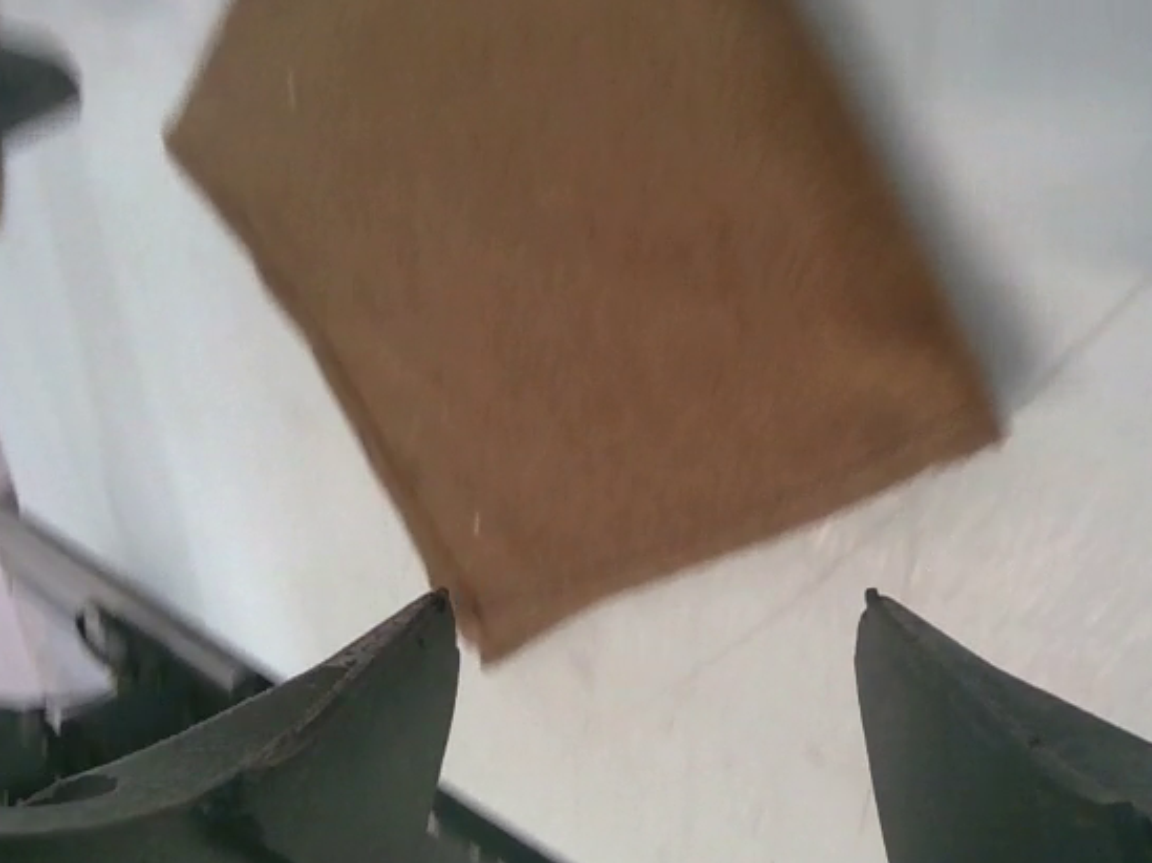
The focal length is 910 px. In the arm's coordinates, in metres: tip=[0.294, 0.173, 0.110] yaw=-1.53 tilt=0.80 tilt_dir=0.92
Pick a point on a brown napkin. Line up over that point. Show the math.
Brown napkin: at (555, 200)
Going straight down, the gripper lands at: (895, 452)
Error right in the image ≈ -0.110 m
Error up in the image ≈ 0.051 m
Image right, in the arm's axes = (cos(yaw), sin(yaw)) = (cos(-1.53), sin(-1.53)) = (0.041, -0.999)
Image up, in the arm's axes = (-sin(yaw), cos(yaw)) = (0.999, 0.041)
Move = error right × image right + error up × image up = -0.110 × (0.041, -0.999) + 0.051 × (0.999, 0.041) = (0.046, 0.112) m
Target = tip + move = (0.294, 0.173) + (0.046, 0.112) = (0.340, 0.285) m
Distance to move = √(0.046² + 0.112²) = 0.121 m
Lined up to begin with (within 0.02 m)? 0.121 ≥ 0.02, so no
